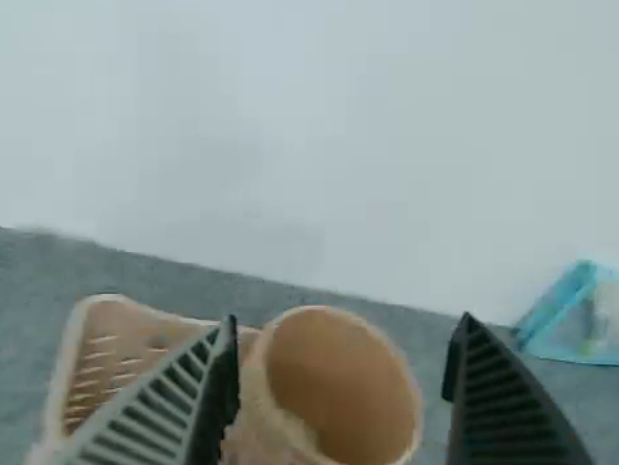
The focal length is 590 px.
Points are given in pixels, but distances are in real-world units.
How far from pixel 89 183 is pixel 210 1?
17.6cm

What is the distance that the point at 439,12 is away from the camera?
423 millimetres

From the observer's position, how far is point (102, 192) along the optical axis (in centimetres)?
48.1

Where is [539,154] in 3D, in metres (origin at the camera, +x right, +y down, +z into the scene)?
(0.200, -0.067, 0.520)

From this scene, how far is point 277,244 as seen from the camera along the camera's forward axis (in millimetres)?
546

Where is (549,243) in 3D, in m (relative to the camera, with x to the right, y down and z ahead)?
(0.241, 0.011, 0.598)

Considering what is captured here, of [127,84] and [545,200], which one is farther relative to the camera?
[545,200]

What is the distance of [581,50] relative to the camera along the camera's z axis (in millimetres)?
461

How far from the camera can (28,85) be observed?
0.407m

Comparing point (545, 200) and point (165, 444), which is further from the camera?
point (545, 200)

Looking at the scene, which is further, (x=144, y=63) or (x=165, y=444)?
(x=144, y=63)

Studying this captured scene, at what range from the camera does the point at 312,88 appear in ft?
1.457

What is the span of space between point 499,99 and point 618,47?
3.69 inches

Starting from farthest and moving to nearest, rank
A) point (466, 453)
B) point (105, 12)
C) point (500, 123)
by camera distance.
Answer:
point (500, 123)
point (105, 12)
point (466, 453)

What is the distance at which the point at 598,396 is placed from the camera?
683 millimetres

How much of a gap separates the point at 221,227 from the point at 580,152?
0.322m

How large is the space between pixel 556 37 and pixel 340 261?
0.857 feet

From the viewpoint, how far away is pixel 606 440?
63.9 cm

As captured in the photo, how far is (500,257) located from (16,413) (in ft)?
1.494

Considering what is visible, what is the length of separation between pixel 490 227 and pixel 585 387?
0.262 m

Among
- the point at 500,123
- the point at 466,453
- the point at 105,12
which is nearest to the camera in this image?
the point at 466,453

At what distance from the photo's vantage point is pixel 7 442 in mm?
366

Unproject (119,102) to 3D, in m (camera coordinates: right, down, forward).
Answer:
(-0.135, -0.092, 0.426)
